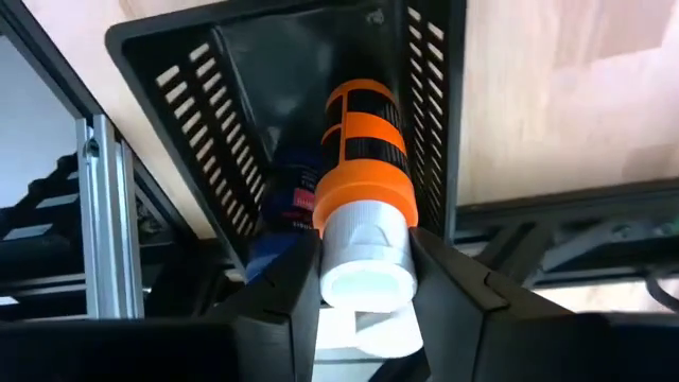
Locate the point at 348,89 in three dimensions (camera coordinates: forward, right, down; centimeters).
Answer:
(14.7, 0.4, -4.2)

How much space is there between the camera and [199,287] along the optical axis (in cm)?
23.4

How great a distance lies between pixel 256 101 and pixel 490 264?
153 millimetres

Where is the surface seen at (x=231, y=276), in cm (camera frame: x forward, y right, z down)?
(25.6, -7.9, 6.5)

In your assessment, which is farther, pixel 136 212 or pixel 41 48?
pixel 136 212

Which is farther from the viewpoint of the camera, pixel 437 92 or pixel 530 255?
pixel 530 255

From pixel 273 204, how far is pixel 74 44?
12.6 cm

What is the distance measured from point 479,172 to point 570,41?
0.256 ft

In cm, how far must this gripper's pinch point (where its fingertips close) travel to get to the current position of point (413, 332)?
4.3

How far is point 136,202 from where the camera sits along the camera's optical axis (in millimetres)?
225

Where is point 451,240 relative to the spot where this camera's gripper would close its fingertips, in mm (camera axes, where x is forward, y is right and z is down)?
(49, 41, 5)

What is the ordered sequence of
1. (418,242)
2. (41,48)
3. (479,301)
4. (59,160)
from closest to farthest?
(479,301)
(418,242)
(41,48)
(59,160)

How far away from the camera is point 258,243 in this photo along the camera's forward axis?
15.4cm

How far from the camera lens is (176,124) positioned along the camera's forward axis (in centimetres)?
13.6

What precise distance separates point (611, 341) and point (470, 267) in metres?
0.041

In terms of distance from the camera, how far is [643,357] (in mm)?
36

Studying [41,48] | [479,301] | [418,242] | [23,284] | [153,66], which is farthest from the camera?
[23,284]

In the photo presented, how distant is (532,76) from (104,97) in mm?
221

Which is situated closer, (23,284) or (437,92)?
(437,92)

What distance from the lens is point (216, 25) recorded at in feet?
0.503

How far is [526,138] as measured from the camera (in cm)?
18.6

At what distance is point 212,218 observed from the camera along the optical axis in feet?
0.533

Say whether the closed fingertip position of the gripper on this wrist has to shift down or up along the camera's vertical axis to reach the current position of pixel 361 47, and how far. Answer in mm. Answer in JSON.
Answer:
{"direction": "up", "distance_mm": 84}

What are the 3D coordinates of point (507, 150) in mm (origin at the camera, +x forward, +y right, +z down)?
(192, 94, -22)

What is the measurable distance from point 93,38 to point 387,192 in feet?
0.540

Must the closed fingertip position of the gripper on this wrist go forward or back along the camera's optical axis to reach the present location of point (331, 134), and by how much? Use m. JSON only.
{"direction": "forward", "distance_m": 0.020}

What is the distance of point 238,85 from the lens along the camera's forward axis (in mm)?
173
